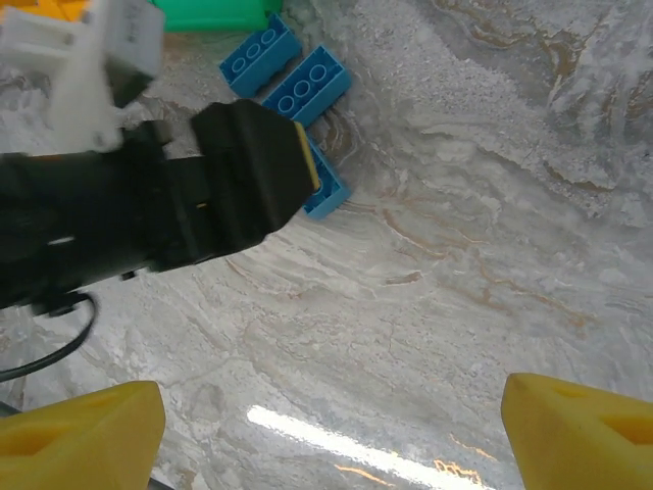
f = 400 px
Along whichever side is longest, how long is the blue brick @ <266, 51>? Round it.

6 centimetres.

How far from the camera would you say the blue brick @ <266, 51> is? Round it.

30 centimetres.

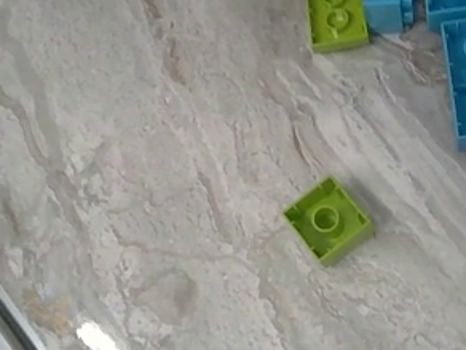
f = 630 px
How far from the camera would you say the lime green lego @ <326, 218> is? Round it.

31 centimetres.

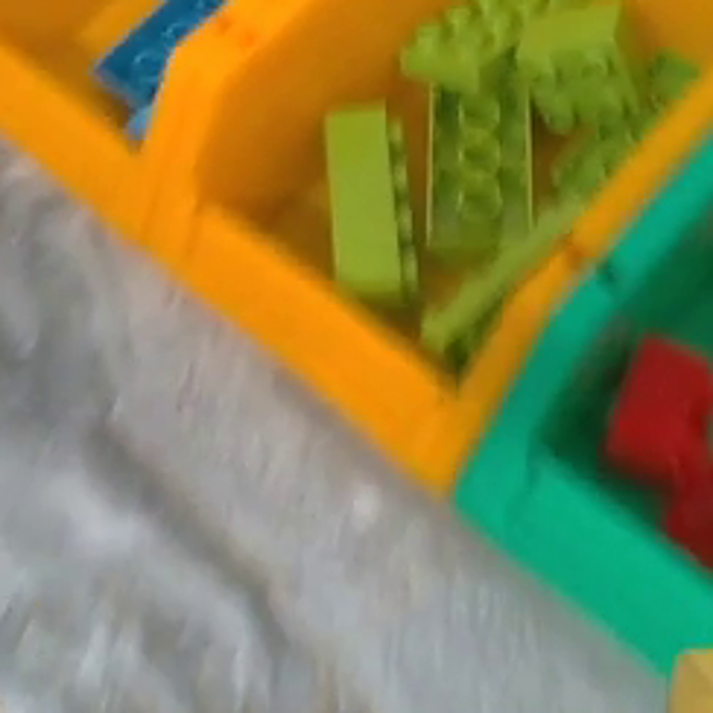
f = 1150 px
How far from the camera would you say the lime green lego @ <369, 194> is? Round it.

34 centimetres.

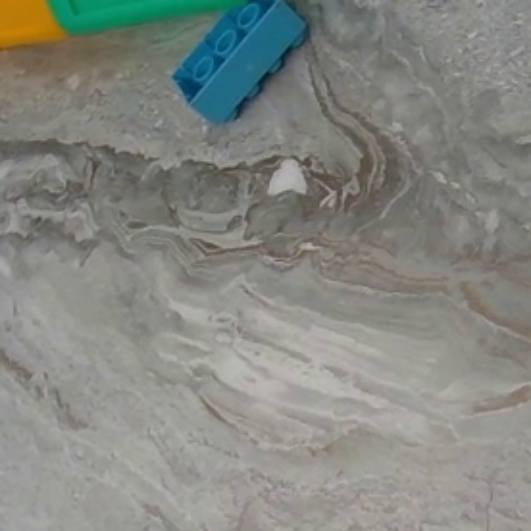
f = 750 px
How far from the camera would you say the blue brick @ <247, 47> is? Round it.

34 centimetres.

